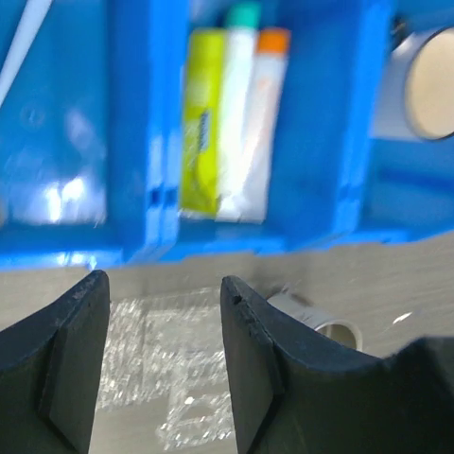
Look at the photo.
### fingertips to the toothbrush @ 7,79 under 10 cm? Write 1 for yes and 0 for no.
0

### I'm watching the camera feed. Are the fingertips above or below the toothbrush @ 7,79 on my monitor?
below

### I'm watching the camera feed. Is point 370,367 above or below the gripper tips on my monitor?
below

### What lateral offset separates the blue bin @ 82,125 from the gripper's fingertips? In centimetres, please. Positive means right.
-7.0

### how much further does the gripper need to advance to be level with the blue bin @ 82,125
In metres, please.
0.203

